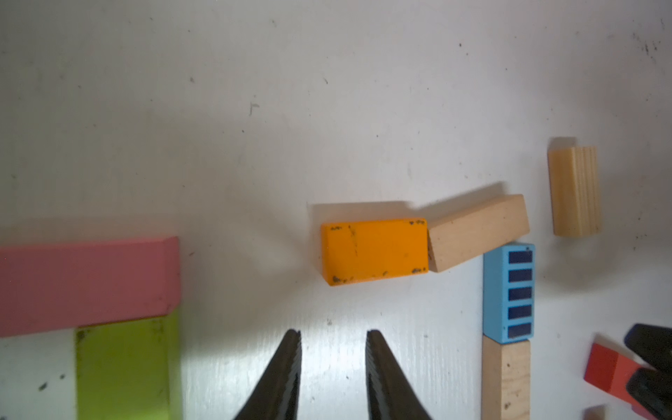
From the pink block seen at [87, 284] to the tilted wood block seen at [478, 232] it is 186 mm.
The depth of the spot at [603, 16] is 195 mm.
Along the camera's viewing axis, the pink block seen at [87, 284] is 87 mm out.
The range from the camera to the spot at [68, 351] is 96 mm.
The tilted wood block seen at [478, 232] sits 140 mm from the camera.
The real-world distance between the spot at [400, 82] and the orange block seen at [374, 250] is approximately 94 mm.
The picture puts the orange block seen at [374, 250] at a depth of 120 mm.
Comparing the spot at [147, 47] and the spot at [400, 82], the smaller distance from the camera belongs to the spot at [147, 47].
